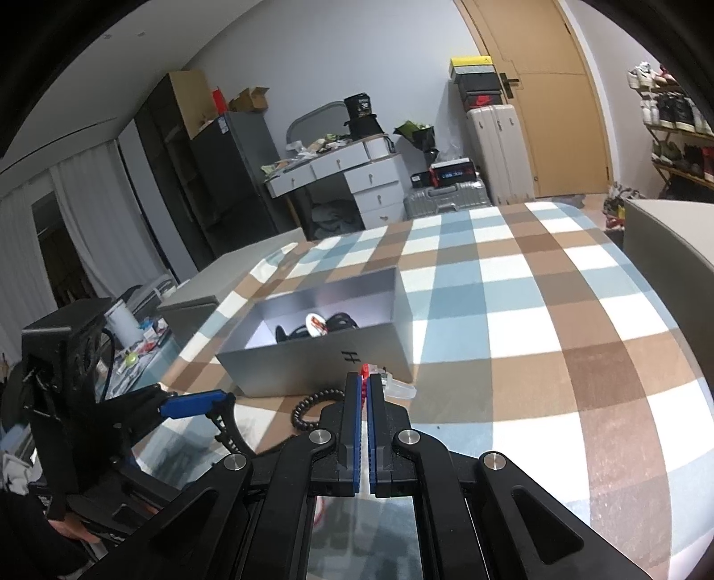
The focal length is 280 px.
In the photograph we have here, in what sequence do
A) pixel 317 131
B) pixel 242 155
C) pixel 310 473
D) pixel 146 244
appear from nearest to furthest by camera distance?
1. pixel 310 473
2. pixel 242 155
3. pixel 317 131
4. pixel 146 244

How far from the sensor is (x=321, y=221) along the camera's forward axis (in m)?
2.035

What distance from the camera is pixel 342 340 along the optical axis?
205 millimetres

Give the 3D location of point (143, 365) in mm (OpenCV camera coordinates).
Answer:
(-753, 190, 700)

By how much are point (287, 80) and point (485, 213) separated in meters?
2.260

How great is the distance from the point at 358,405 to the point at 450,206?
1.465m

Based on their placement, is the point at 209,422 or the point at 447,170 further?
the point at 447,170

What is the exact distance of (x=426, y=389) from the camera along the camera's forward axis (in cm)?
21.1

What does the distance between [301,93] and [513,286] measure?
2362mm

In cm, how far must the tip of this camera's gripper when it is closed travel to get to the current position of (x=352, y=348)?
8.0

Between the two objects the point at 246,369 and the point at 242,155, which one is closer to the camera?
the point at 246,369

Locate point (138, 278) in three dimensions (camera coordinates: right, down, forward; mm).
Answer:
(-2681, -377, 2439)

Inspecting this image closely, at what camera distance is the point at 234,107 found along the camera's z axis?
1.725 m

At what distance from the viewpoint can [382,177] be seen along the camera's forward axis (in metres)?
1.605

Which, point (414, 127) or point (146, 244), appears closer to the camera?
point (414, 127)

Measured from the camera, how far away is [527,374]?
0.182 meters

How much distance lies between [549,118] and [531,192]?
0.811m

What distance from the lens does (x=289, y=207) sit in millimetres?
2063

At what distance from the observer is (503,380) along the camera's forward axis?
187 mm

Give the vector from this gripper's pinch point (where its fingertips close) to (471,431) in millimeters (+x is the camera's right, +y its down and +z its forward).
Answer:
(72, 46, 35)

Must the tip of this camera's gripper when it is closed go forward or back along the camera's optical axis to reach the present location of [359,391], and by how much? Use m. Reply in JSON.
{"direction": "back", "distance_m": 0.024}

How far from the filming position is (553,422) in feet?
0.461

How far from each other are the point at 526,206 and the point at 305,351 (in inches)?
20.38

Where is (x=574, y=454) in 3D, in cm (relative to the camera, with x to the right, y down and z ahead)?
(13.0, 9.0, 11.5)

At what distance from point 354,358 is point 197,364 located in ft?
1.025

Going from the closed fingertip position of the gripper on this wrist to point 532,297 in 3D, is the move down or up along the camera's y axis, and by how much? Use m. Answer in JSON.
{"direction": "up", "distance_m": 0.049}

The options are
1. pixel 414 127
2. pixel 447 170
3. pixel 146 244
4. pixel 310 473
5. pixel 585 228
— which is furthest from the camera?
pixel 146 244
